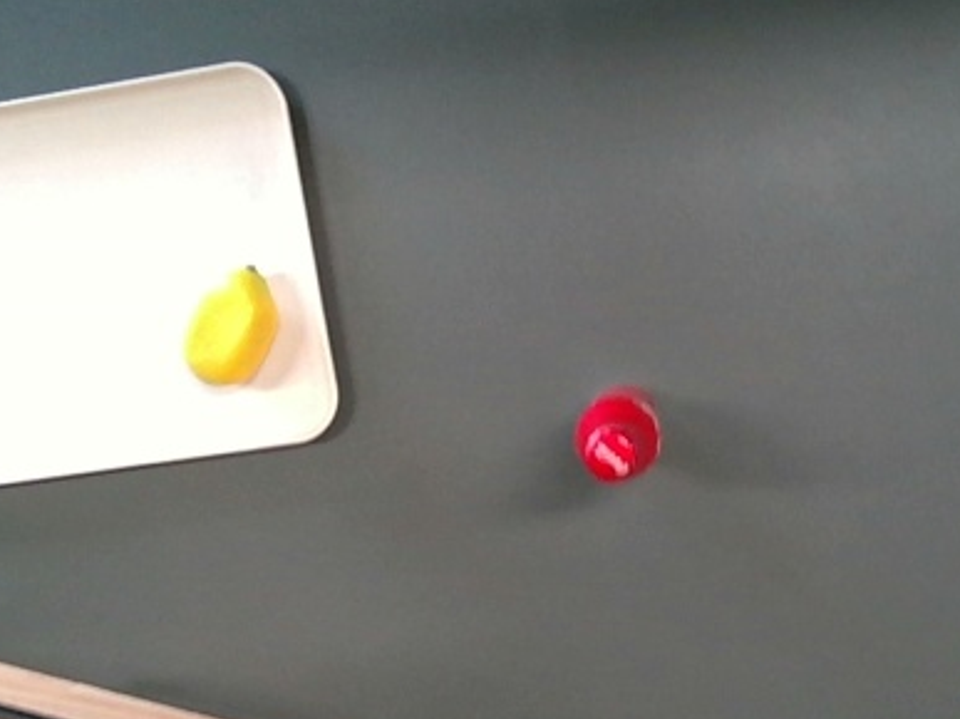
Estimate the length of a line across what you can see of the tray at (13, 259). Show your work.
Physical size ≈ 26.7 cm
Edges: (30, 100), (94, 469)
Size in the image = √((94 − 30)² + (469 − 100)²) = 375 px
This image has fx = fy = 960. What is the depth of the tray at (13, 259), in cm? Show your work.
Depth = focal length × physical size ÷ size in the image = 960 × 26.7 ÷ 375 = 68.4 cm
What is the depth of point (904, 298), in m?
0.669
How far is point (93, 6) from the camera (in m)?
0.664
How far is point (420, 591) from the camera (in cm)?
71.1
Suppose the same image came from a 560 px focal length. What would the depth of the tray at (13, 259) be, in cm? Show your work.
Depth = focal length × physical size ÷ size in the image = 560 × 26.7 ÷ 375 = 39.9 cm
